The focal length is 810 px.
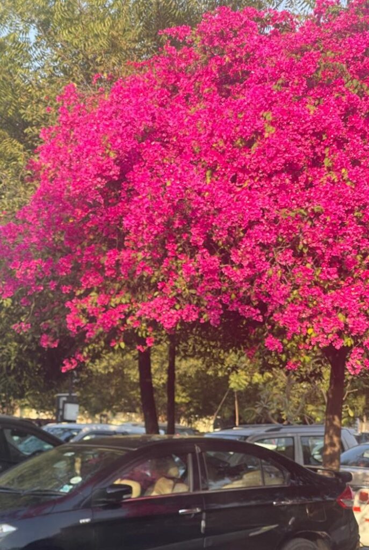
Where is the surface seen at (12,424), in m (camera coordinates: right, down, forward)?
(-2.24, 1.95, 10.50)

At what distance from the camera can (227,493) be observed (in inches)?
270

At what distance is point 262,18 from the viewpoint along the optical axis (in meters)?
11.3

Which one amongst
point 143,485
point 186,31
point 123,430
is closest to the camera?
point 143,485

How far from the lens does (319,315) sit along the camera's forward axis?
888cm

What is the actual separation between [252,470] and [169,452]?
2.94 feet

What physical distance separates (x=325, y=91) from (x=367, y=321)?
2926mm

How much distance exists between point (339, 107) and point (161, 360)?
24.9 metres

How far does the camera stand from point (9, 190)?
1183 cm

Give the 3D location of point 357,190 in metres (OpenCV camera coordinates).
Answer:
(1.93, -0.93, 8.94)

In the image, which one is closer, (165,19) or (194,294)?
(194,294)

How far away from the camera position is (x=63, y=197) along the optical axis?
9.70 meters

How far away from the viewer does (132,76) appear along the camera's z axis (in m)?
10.9

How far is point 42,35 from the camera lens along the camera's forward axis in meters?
13.1

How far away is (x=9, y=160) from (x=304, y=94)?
5.15 meters

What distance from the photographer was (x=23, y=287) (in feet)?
33.5

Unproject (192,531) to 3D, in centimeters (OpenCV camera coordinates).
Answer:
(6, 206, 646)

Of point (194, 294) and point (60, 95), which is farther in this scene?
point (60, 95)

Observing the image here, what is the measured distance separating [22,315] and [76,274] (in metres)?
2.17

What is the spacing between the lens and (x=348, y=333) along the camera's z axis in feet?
29.7

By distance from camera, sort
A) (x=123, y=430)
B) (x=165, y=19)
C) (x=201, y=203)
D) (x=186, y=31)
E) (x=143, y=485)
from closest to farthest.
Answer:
(x=143, y=485)
(x=201, y=203)
(x=186, y=31)
(x=165, y=19)
(x=123, y=430)

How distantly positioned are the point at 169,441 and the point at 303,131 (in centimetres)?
416

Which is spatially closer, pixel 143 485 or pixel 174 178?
pixel 143 485
